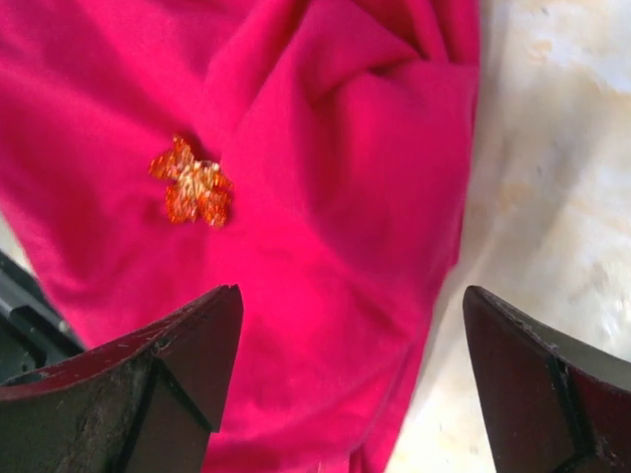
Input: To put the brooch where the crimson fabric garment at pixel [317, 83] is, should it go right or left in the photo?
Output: right
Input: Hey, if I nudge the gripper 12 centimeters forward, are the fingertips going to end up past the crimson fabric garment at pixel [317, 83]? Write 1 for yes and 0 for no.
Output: 1
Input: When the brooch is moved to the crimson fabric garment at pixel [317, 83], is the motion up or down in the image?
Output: up
